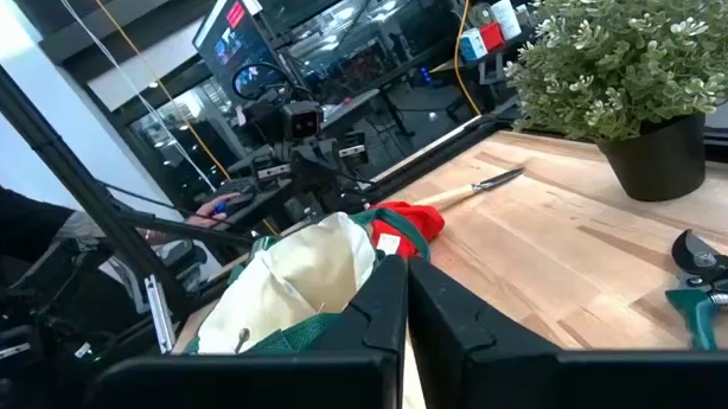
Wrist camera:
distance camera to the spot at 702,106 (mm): 259
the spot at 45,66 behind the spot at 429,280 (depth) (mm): 3158
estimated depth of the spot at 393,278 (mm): 87
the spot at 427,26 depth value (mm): 3786
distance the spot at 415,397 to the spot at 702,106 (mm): 304
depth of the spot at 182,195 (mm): 3854
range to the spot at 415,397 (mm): 315
